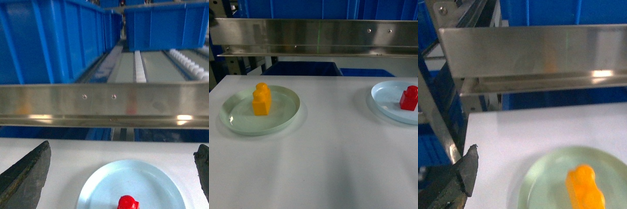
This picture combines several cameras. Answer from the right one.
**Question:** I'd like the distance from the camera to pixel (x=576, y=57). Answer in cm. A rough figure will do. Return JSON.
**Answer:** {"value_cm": 30}

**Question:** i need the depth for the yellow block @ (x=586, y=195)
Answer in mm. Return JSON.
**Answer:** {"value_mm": 231}

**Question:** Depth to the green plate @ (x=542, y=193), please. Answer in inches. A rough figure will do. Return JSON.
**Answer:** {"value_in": 11}

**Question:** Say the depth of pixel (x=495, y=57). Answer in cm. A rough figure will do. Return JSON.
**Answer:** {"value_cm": 30}

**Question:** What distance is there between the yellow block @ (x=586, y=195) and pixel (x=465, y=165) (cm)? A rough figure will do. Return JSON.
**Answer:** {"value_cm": 19}

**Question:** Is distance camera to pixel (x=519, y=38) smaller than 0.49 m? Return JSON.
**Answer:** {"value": true}

